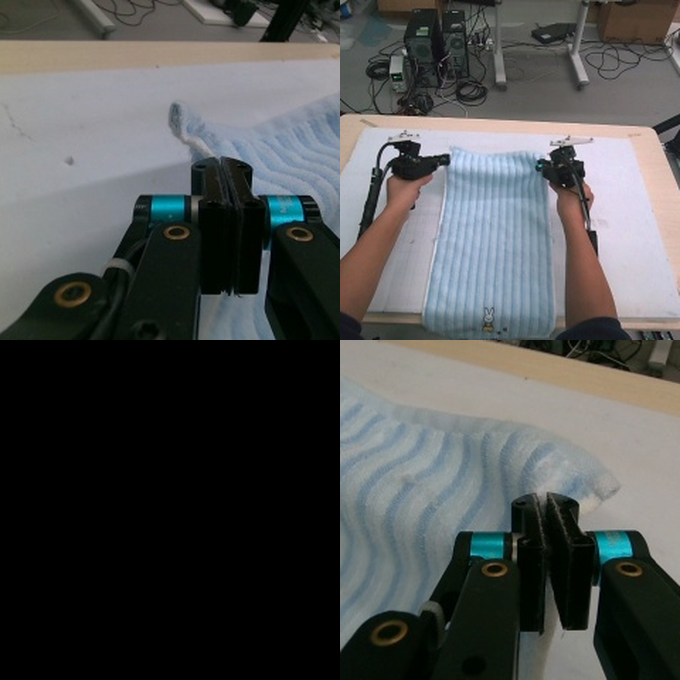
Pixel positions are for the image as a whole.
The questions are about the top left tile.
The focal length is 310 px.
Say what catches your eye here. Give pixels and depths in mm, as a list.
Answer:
- towel (329,162): 209 mm

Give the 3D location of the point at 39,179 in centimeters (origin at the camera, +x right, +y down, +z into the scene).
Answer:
(-7.6, 0.5, 18.4)

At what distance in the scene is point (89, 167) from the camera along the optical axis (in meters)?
0.20

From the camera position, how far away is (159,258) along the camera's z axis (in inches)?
2.48

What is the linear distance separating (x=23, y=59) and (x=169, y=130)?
0.448 feet

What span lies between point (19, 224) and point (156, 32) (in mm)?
1830

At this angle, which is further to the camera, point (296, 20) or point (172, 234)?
point (296, 20)

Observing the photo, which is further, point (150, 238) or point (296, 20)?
point (296, 20)

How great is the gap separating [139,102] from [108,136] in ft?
0.17

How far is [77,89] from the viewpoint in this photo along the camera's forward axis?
0.24 metres

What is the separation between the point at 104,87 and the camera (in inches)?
10.14

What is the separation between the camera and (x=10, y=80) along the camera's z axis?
0.23 metres

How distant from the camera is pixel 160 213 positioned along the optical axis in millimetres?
84

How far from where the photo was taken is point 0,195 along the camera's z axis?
170 mm

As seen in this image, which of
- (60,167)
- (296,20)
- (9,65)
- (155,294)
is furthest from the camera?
(296,20)

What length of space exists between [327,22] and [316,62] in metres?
3.16

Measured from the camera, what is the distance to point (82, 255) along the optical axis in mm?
161

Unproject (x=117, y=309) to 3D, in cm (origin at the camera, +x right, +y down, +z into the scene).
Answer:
(-1.0, 2.6, 5.7)
